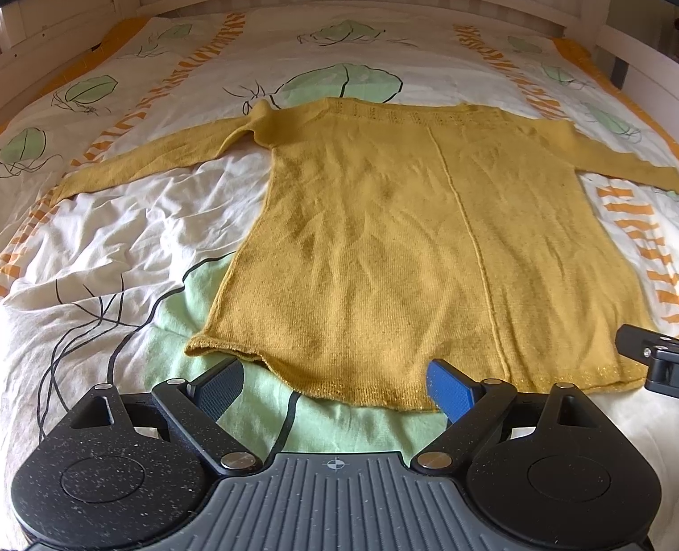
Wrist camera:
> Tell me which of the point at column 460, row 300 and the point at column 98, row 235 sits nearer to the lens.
The point at column 460, row 300 sits closer.
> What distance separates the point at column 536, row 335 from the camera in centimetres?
Roughly 20.9 cm.
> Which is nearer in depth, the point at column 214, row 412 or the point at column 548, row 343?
That would be the point at column 214, row 412.
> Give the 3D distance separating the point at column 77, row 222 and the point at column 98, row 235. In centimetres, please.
About 5.4 cm, straight-line.
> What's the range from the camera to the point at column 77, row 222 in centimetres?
Estimated at 30.6 cm.
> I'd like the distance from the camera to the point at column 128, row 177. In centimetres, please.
Depth: 36.6 cm.
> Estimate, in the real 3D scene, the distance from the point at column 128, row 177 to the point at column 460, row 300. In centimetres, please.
About 42.3 cm apart.
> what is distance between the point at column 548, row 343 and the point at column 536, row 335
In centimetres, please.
Around 1.2 cm, point to point.
